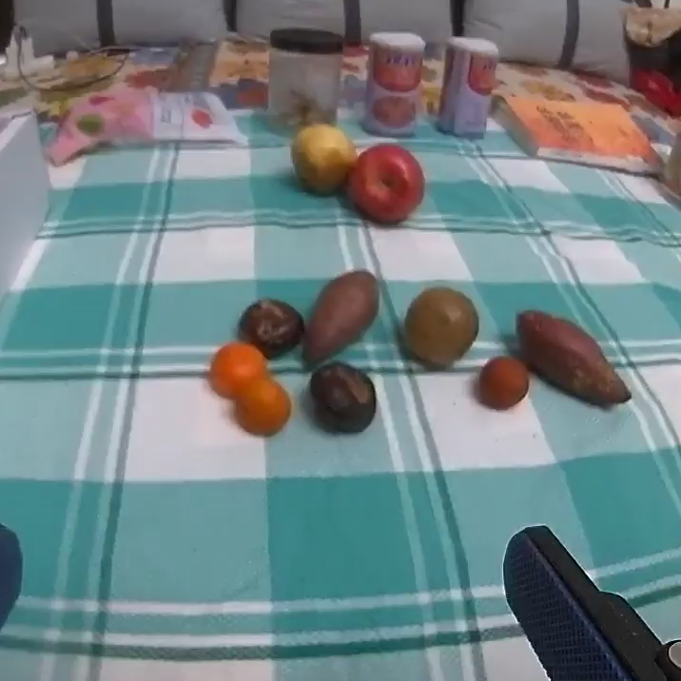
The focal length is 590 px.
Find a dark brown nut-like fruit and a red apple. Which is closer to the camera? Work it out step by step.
Dark brown nut-like fruit: at (342, 395), depth ≈ 31.6 cm
Red apple: at (385, 184), depth ≈ 47.6 cm
Compare the depths: 31.6 < 47.6
Closer: dark brown nut-like fruit
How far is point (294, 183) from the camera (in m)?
0.552
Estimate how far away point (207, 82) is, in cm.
103.1
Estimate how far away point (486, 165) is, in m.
0.601
